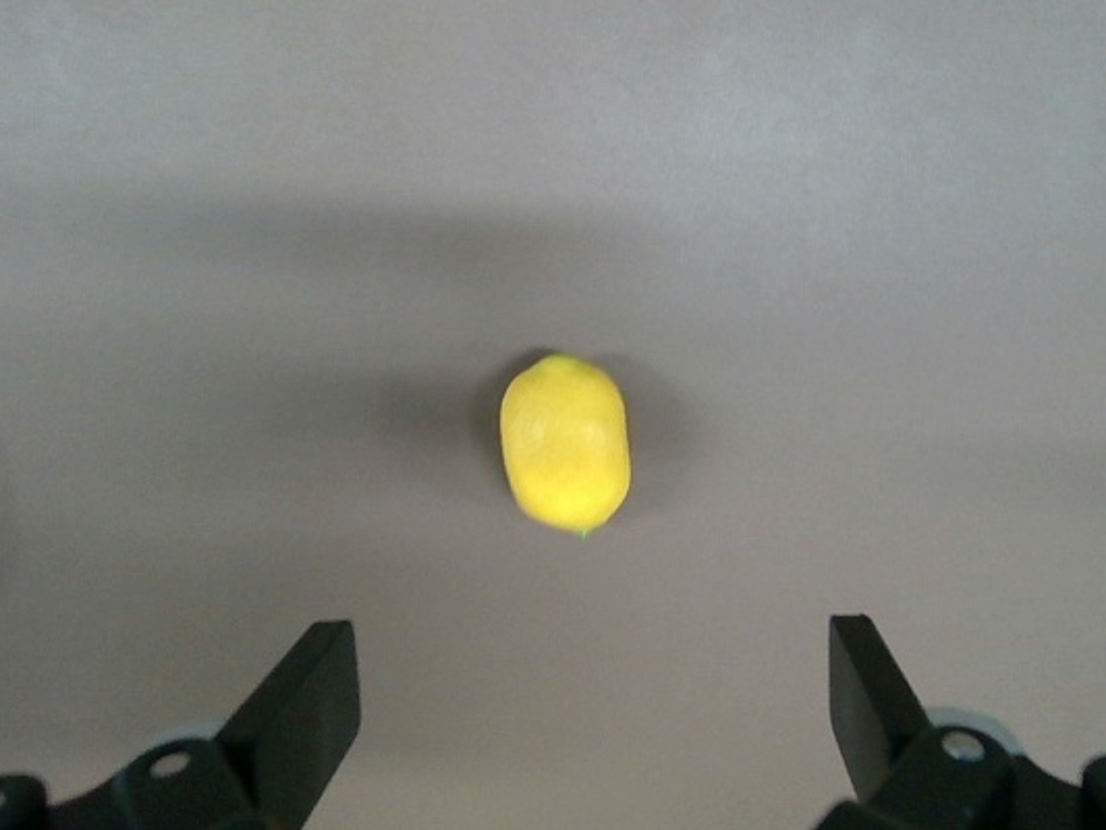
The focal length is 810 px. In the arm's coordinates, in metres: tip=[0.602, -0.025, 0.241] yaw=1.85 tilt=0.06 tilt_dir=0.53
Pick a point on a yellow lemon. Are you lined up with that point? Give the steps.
Yellow lemon: pixel (563, 409)
Going straight down, the gripper lands at: (612, 389)
Offset right in the picture: about -0.021 m
Offset up in the picture: about -0.005 m
Picture right, in the arm's axes = (cos(yaw), sin(yaw)) = (cos(1.85), sin(1.85)) = (-0.276, 0.961)
Picture up, in the arm's axes = (-sin(yaw), cos(yaw)) = (-0.961, -0.276)
Move = offset right * picture right + offset up * picture up = -0.021 * (-0.276, 0.961) + (-0.005) * (-0.961, -0.276) = (0.011, -0.019) m
Target = tip + move = (0.602, -0.025) + (0.011, -0.019) = (0.613, -0.044) m
Length of the move = sqrt(0.011^2 + (-0.019)^2) = 0.022 m
Lined up (within 0.02 m)? 0.022 >= 0.02, so no
